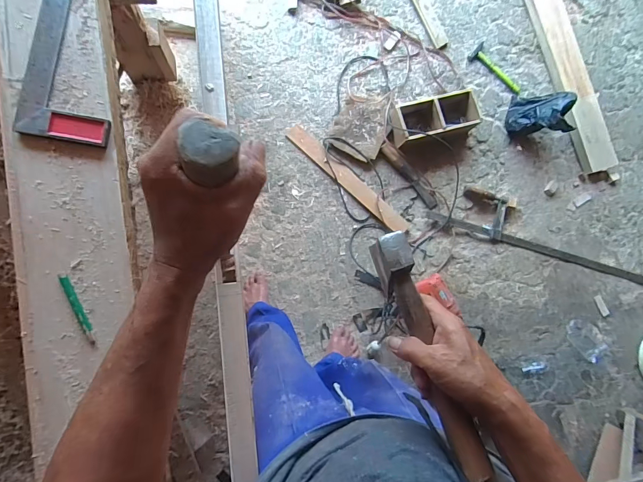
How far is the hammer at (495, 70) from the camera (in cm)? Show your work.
Opposite edges: (477, 44), (518, 95)
Actual size parallel to the image plane ≈ 24.8 cm
Size in the image = sqrt((518 - 477)^2 + (95 - 44)^2) = 65 px
Focal length ≈ 380 px
Depth = focal length * actual size / size in the image = 380 * 24.8 / 65 = 145.0 cm
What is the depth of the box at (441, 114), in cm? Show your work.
Opposite edges: (391, 128), (477, 108)
Actual size parallel to the image plane ≈ 31.1 cm
Size in the image = sqrt((477 - 391)^2 + (128 - 108)^2) = 88 px
Depth = focal length * actual size / size in the image = 380 * 31.1 / 88 = 134.3 cm
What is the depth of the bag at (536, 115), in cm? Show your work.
Opposite edges: (506, 113), (575, 104)
Actual size parallel to the image plane ≈ 25.2 cm
Size in the image = sqrt((575 - 506)^2 + (113 - 104)^2) = 70 px
Depth = focal length * actual size / size in the image = 380 * 25.2 / 70 = 136.8 cm
